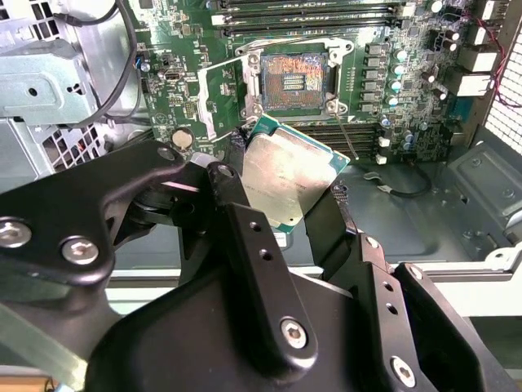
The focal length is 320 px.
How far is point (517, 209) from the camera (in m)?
0.22
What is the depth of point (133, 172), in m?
0.09
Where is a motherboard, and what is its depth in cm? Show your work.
Pixel: (381, 75)
Endpoints: (142, 82), (489, 82)
Size in the image = 489 - 142 = 347 px
Real size ≈ 30.1 cm
Distance = focal length × real size / size in the image = 320 × 30.1 / 347 = 27.8 cm
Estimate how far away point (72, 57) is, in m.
0.22
